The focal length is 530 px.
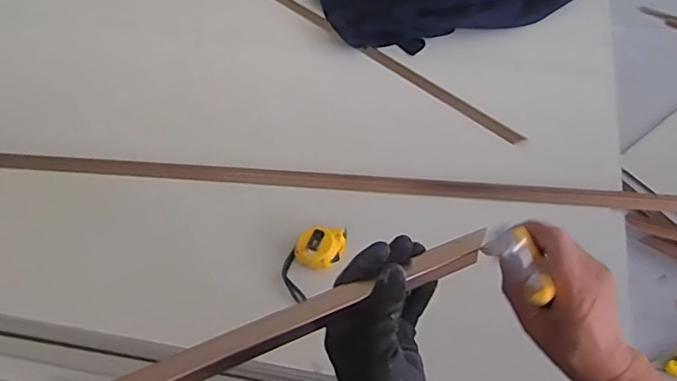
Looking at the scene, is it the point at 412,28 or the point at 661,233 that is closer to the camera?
the point at 661,233

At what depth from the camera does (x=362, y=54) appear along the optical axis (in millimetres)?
983

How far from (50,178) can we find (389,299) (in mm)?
742

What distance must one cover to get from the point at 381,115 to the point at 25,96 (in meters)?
0.833

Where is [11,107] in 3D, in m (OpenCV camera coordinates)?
(-0.700, -0.179, 1.206)

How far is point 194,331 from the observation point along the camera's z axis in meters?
0.793

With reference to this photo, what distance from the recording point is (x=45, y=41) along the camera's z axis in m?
1.334

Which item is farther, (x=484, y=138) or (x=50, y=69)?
(x=50, y=69)

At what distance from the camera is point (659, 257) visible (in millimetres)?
815

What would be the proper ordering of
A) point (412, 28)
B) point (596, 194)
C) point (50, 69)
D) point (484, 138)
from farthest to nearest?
1. point (50, 69)
2. point (412, 28)
3. point (484, 138)
4. point (596, 194)

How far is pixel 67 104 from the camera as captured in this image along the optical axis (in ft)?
3.791

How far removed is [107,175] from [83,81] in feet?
1.261

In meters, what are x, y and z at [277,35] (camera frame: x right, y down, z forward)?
(-0.117, -0.304, 1.055)

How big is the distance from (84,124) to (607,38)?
102.6cm

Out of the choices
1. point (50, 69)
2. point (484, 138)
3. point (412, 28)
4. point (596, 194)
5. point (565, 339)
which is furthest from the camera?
point (50, 69)

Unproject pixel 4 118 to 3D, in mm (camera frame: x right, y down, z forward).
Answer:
(-701, -153, 1181)

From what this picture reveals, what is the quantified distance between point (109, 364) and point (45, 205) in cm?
28.1

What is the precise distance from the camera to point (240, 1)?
1143mm

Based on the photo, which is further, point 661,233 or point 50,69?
point 50,69

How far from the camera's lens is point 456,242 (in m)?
0.456

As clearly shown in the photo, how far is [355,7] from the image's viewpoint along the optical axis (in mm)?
1064

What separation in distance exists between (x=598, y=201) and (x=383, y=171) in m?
0.336

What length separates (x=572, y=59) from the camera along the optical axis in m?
0.928
